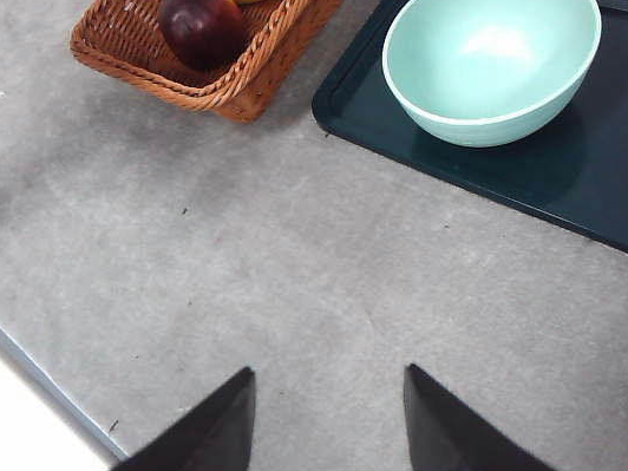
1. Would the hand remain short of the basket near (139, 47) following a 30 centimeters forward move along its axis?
Yes
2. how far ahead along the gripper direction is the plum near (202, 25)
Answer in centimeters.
Approximately 33.7 centimeters
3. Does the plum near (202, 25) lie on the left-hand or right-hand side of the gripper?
Left
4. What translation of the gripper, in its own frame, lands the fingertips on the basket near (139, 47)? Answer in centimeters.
Left 16.3 centimeters / up 7.2 centimeters / forward 39.8 centimeters
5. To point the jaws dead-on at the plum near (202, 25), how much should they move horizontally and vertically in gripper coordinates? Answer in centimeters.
Left 9.5 centimeters / up 8.8 centimeters
